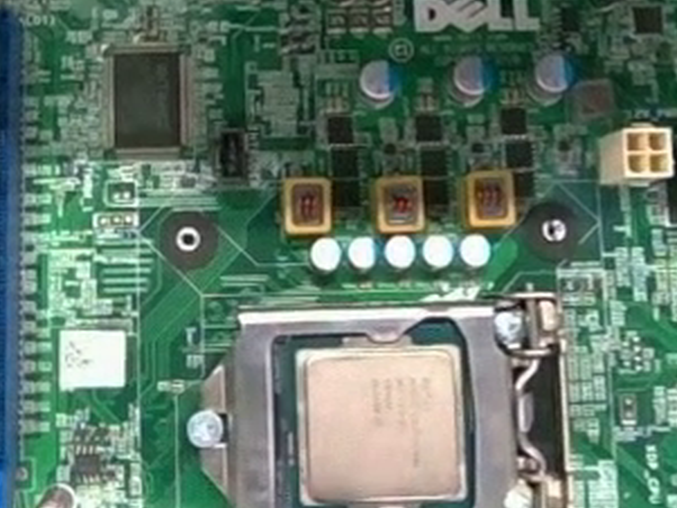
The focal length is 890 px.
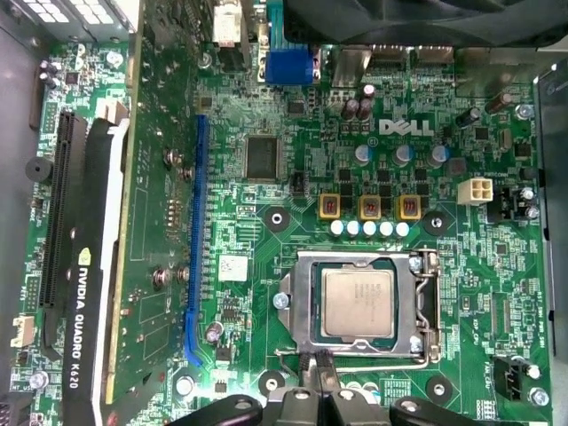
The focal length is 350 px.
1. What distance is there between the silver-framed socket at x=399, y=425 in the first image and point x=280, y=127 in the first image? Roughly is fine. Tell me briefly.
They're about 65mm apart.
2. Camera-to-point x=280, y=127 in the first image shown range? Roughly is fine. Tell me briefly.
184mm or so.
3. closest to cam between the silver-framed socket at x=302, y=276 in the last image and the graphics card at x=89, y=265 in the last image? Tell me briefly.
Going with the graphics card.
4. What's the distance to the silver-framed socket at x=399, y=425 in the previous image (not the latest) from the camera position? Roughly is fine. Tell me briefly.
It's 178mm away.
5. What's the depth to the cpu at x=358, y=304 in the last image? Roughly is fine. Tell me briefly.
About 156mm.
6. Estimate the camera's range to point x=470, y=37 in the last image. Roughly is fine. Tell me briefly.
Its depth is about 121mm.
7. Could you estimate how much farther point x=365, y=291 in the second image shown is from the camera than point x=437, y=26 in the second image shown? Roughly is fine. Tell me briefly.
Depth difference is 38mm.
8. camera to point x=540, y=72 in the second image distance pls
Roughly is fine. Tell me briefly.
Depth: 165mm.
